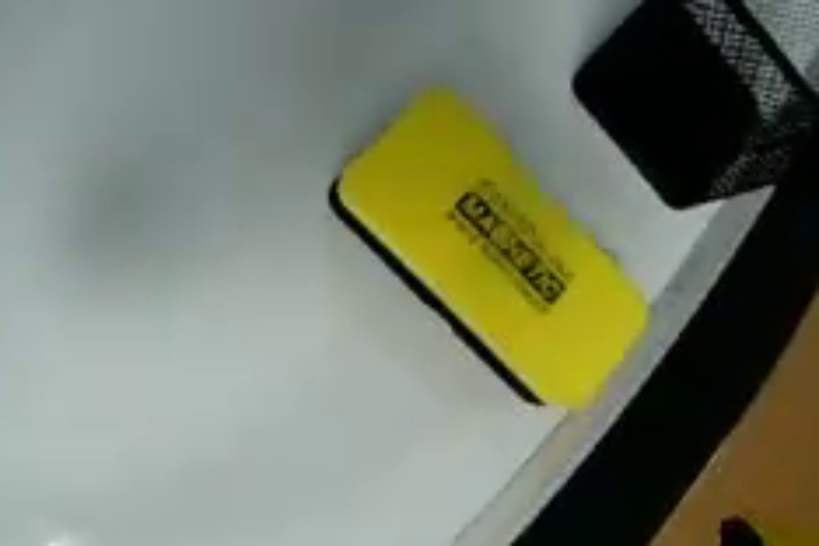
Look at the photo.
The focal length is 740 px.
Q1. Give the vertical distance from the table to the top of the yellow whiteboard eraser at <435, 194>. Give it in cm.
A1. Roughly 2.6 cm.

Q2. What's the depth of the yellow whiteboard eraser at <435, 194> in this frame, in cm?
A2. Roughly 22.7 cm.

